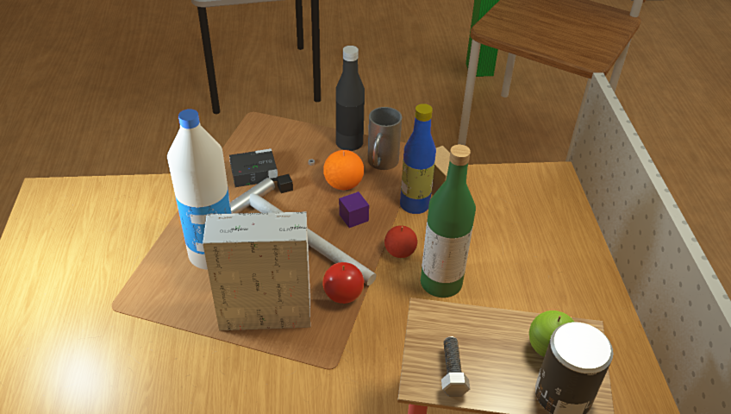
Looking through the camera, the mug at <384, 138> is about 147cm away.
The camera is separated from the spot at pixel <418, 331> by 102cm.
The bottle at <418, 164> sits 134cm from the camera.
From the spot at pixel <195, 211> to the bottle at <418, 164> it is 41cm.
